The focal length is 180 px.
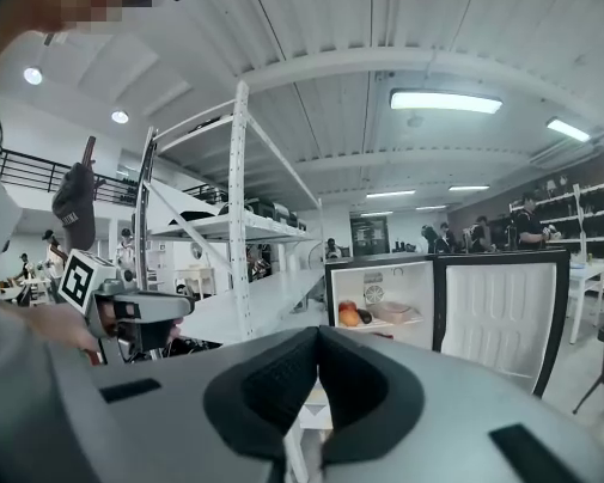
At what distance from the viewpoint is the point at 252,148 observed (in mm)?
859

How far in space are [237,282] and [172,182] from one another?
19.961ft

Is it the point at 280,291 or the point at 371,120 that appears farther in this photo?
the point at 371,120

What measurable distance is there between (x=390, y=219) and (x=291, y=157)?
12.919ft

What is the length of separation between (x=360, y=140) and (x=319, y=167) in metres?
0.885

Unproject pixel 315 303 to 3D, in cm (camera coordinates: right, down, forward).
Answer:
(15.9, 78.0, 221.0)

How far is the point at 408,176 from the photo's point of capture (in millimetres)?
3780

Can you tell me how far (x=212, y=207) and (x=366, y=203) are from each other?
4758 mm

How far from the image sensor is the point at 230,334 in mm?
600

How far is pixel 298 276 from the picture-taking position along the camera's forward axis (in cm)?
192.8

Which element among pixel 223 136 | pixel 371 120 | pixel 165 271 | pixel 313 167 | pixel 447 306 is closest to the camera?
pixel 447 306

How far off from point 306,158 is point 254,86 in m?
1.881

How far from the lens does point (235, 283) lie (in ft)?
1.810

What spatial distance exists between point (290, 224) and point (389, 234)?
463.9cm

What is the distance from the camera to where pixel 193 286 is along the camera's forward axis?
3836 mm

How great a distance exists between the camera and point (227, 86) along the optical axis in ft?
3.965

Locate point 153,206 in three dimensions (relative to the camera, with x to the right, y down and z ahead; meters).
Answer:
(-3.350, -0.775, 3.461)

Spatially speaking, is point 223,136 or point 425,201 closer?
point 223,136

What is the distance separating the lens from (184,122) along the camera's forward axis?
26.20 inches

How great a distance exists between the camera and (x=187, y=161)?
3.005 ft

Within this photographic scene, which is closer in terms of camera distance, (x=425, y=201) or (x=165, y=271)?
(x=165, y=271)

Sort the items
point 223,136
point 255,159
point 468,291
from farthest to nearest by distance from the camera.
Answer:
point 255,159, point 223,136, point 468,291

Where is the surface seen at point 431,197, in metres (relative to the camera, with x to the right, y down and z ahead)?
(3.939, -1.350, 4.653)
